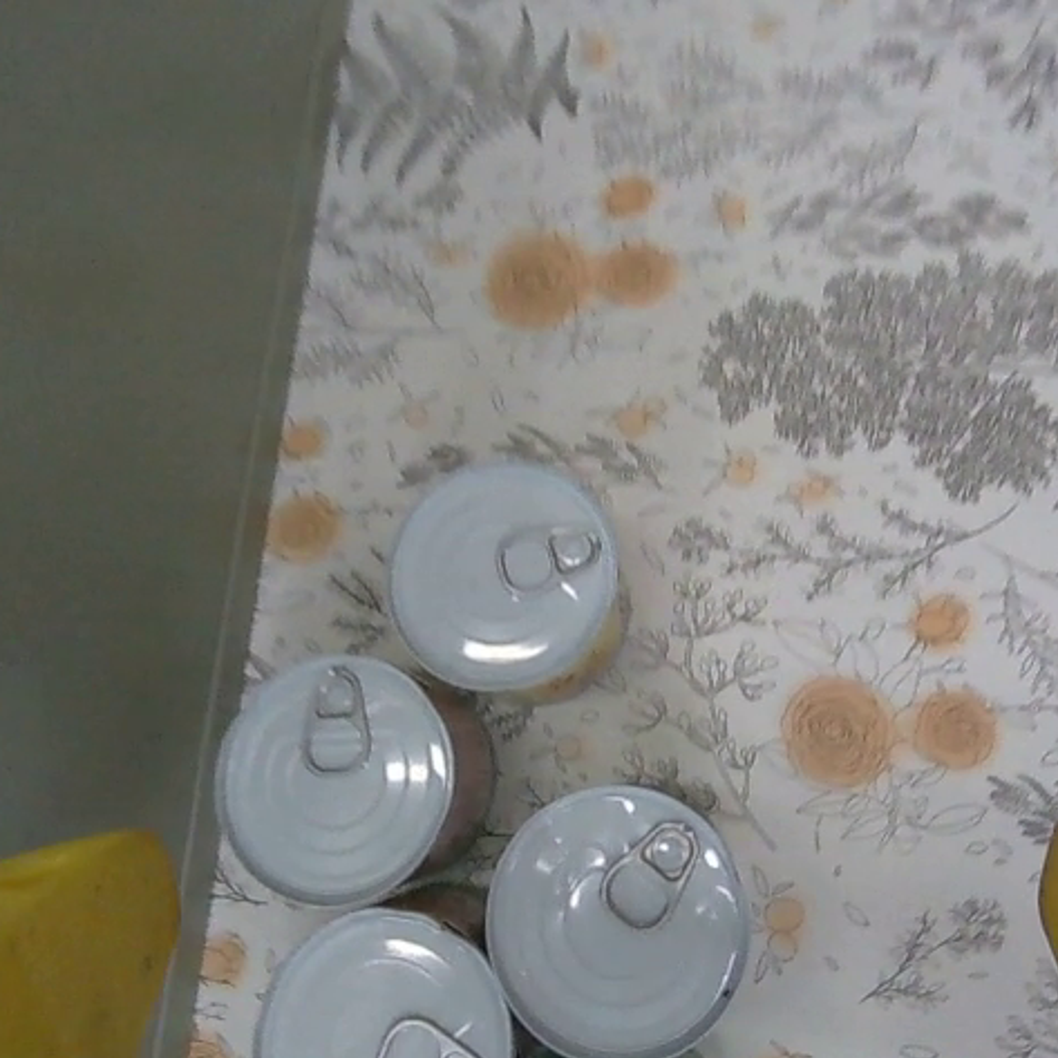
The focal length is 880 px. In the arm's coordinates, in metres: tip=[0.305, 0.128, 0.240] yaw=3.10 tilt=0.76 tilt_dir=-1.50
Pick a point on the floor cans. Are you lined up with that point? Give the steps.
Floor cans: pixel (504, 578)
Spot straight below the gripper: (665, 836)
Offset right in the picture ~ -0.047 m
Offset up in the picture ~ 0.078 m
Picture right, in the arm's axes = (cos(yaw), sin(yaw)) = (cos(3.10), sin(3.10)) = (-0.999, 0.042)
Picture up, in the arm's axes = (-sin(yaw), cos(yaw)) = (-0.042, -0.999)
Move = offset right * picture right + offset up * picture up = -0.047 * (-0.999, 0.042) + 0.078 * (-0.042, -0.999) = (0.044, -0.080) m
Target = tip + move = (0.305, 0.128) + (0.044, -0.080) = (0.349, 0.048) m
Distance to move = sqrt(0.044**2 + (-0.080)**2) = 0.091 m
Lined up (within 0.02 m)? 0.091 >= 0.02, so no
